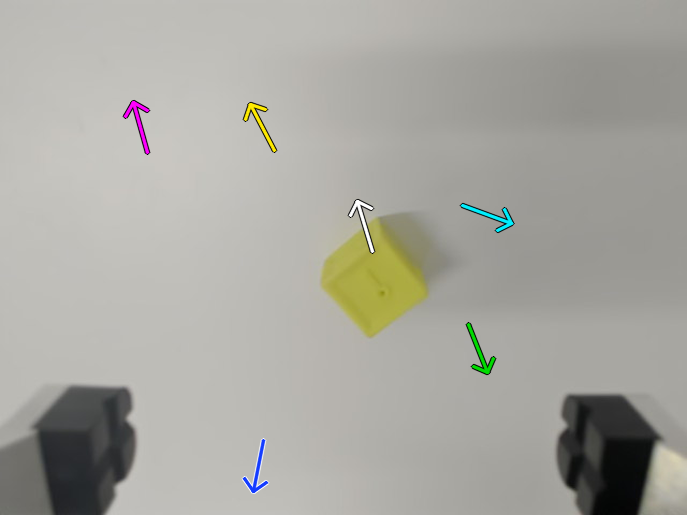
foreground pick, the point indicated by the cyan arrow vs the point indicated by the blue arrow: the point indicated by the cyan arrow
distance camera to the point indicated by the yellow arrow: 38 centimeters
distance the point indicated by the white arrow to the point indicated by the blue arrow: 27 centimeters
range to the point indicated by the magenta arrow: 38 centimeters
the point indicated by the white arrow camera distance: 40 centimeters
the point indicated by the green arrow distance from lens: 44 centimeters
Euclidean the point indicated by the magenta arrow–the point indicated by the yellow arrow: 8 centimeters
